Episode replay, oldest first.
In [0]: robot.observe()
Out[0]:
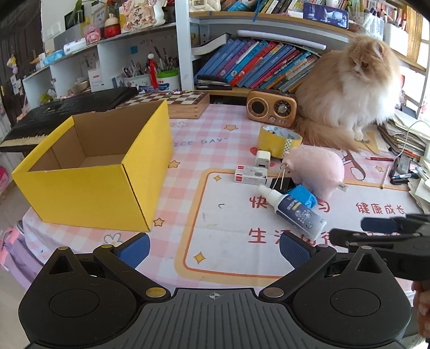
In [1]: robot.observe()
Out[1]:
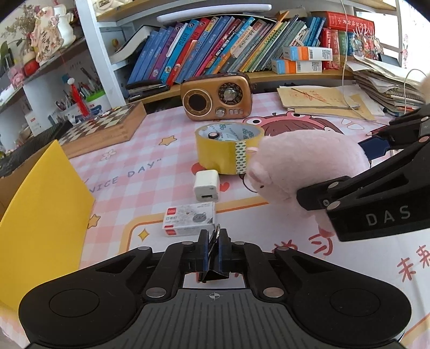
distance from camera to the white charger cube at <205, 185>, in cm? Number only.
22.1
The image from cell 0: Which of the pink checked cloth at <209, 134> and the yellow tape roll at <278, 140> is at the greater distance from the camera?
pink checked cloth
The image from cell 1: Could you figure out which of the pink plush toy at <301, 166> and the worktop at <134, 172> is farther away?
worktop
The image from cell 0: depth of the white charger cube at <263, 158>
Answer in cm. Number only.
36.0
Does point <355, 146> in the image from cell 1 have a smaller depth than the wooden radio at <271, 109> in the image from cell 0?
yes
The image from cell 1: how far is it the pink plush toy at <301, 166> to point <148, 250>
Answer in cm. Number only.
11.4
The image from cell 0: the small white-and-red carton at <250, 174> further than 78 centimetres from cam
no
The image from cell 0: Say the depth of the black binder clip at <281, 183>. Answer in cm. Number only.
30.7
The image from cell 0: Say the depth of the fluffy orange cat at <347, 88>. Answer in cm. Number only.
37.2
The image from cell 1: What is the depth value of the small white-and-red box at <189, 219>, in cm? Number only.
20.4
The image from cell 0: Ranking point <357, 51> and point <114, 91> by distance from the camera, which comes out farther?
point <114, 91>
